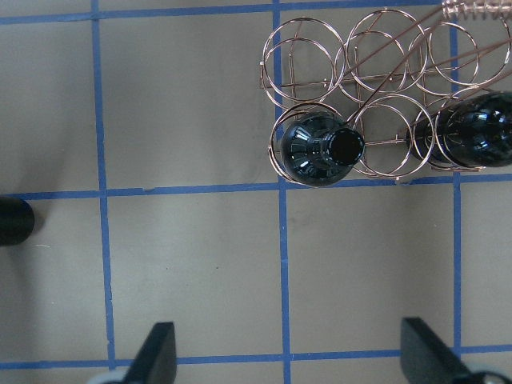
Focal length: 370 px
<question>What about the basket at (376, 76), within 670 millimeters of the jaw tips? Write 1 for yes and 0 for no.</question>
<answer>1</answer>
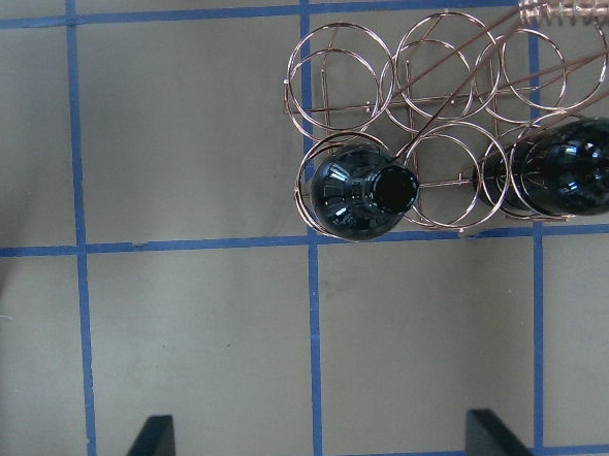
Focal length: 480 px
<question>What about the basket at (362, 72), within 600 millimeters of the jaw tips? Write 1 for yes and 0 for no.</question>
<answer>1</answer>
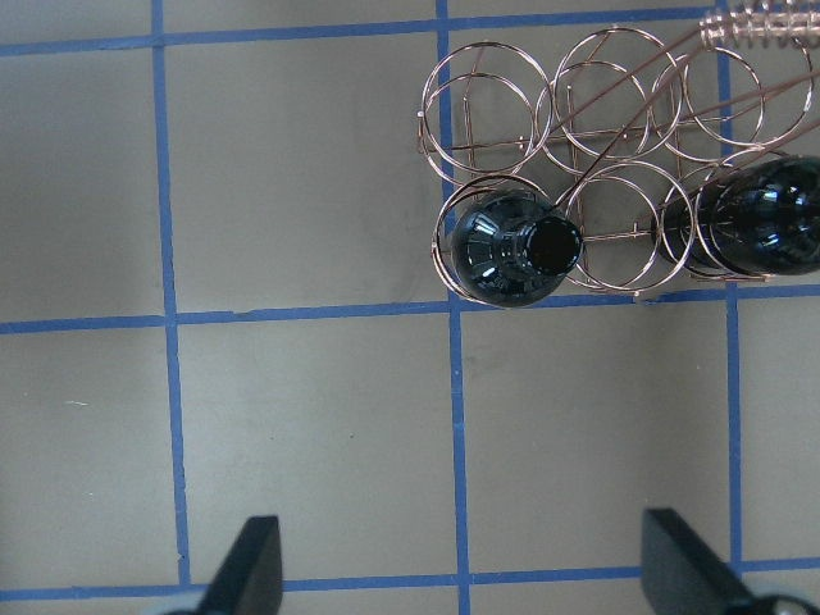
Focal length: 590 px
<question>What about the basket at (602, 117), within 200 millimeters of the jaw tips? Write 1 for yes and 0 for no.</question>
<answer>0</answer>
